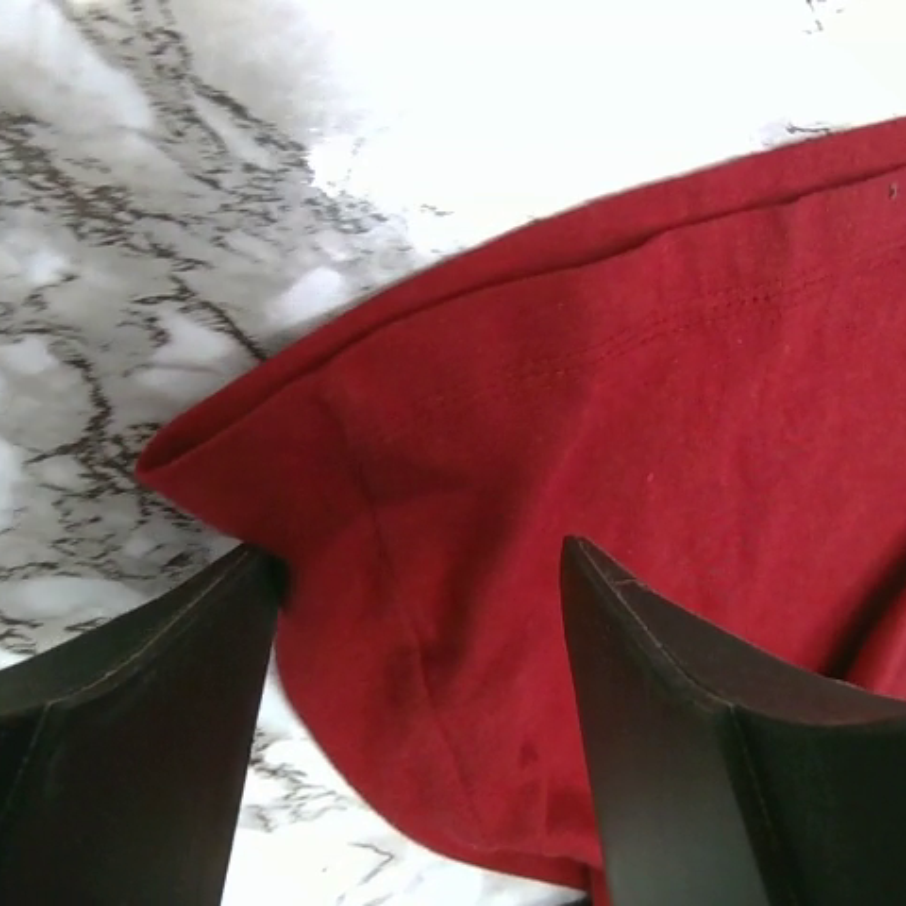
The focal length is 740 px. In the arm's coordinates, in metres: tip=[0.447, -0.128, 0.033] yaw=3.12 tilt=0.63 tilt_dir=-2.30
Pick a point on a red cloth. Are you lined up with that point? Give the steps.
Red cloth: at (755, 372)
Going straight down, the gripper lands at: (397, 531)
Gap right in the picture ≈ 0.096 m
Gap up in the picture ≈ 0.023 m
Picture right, in the arm's axes = (cos(yaw), sin(yaw)) = (cos(3.12), sin(3.12)) = (-1.000, 0.022)
Picture up, in the arm's axes = (-sin(yaw), cos(yaw)) = (-0.022, -1.000)
Move = gap right · picture right + gap up · picture up = 0.096 · (-1.000, 0.022) + 0.023 · (-0.022, -1.000) = (-0.097, -0.021) m
Target = tip + move = (0.447, -0.128) + (-0.097, -0.021) = (0.350, -0.149) m
Distance to move = √((-0.097)² + (-0.021)²) = 0.099 m
Lined up (within 0.02 m)? 0.099 ≥ 0.02, so no
